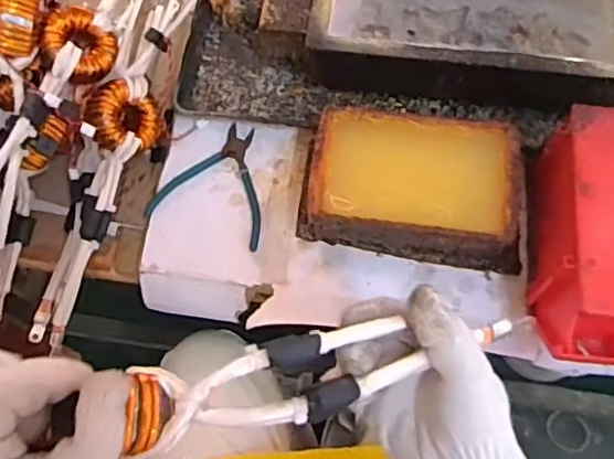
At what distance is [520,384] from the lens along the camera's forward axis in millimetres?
1288

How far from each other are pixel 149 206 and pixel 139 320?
1.834 feet

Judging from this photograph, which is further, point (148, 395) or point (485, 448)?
point (485, 448)

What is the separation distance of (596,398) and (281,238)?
0.945m

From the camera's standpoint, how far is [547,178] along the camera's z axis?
62.4cm

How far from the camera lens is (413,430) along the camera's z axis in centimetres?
38.8

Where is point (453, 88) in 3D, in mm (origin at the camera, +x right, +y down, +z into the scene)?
(160, -154, 694)

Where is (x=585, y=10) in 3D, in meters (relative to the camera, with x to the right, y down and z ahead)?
(0.298, -0.234, 0.676)

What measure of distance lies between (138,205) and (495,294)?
0.401 metres

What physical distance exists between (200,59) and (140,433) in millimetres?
545

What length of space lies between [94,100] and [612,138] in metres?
0.515

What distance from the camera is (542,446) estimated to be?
1.396 m

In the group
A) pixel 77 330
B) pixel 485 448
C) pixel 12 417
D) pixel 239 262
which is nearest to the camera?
pixel 12 417

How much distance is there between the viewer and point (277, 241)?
67.5 cm

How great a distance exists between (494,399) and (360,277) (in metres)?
0.300

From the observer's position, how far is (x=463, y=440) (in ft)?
1.177

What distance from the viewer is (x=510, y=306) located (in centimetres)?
63.3

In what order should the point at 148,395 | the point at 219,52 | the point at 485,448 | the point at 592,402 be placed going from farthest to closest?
the point at 592,402 > the point at 219,52 > the point at 485,448 > the point at 148,395

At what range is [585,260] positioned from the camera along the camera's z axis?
530 millimetres

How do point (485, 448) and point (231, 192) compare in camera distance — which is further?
point (231, 192)

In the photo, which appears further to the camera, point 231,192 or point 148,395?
point 231,192

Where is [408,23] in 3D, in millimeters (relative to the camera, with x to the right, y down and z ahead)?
(108, -220, 677)

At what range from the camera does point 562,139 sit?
1.944 feet
